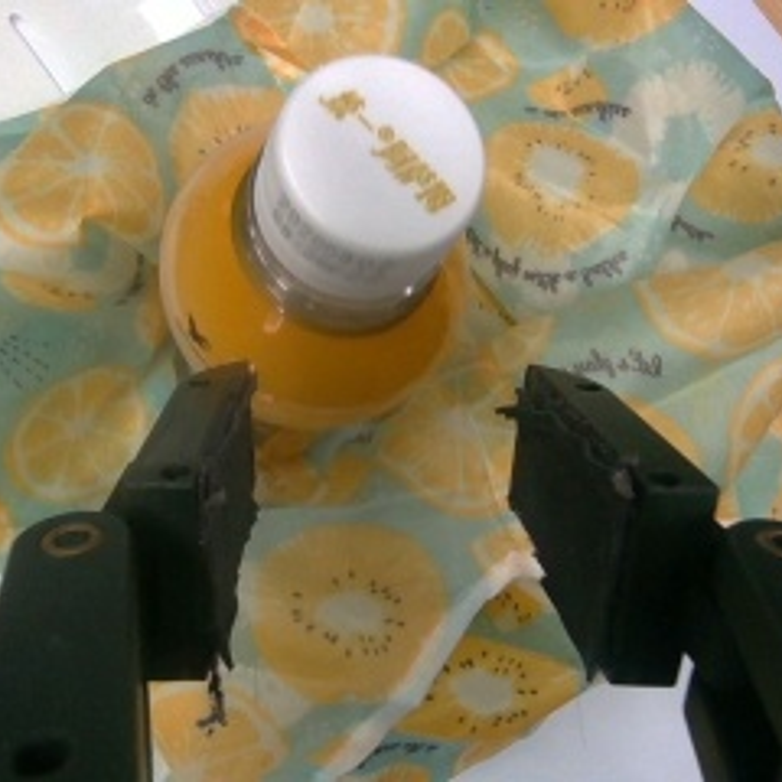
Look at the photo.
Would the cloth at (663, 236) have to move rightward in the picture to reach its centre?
no
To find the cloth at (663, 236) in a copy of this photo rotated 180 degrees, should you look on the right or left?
left
